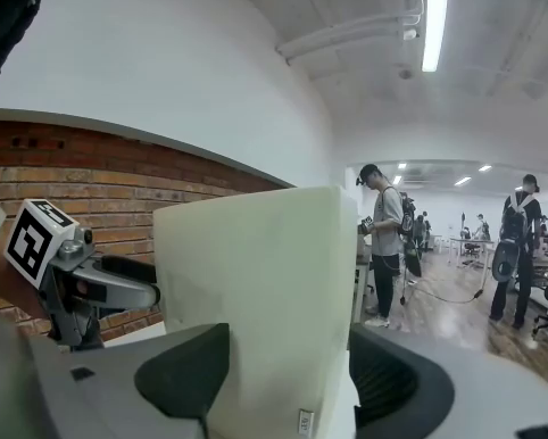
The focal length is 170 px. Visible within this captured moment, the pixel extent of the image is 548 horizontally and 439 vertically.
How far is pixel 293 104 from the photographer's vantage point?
5.402 feet

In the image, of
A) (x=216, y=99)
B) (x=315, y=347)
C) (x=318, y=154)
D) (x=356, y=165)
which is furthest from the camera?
(x=356, y=165)

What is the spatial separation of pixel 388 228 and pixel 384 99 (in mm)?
2587

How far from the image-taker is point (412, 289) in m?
2.177

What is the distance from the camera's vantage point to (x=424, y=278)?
2586mm

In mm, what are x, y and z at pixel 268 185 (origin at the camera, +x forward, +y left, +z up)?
(1510, 46, 295)

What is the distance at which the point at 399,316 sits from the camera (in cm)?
150.7

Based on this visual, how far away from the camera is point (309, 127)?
1.990 meters

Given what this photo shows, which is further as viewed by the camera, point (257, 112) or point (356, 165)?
point (356, 165)

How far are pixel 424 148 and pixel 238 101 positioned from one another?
112.25 inches

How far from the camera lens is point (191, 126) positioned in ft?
2.488

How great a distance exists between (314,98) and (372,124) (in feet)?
3.865

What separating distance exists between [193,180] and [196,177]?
0.020m

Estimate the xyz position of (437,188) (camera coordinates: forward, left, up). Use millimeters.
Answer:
(4751, -5852, 1343)

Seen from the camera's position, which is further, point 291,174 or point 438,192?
point 438,192

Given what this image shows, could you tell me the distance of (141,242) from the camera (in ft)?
2.229

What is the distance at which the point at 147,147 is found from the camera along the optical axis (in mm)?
703

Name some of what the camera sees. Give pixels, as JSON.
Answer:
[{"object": "slab", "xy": [259, 293]}]
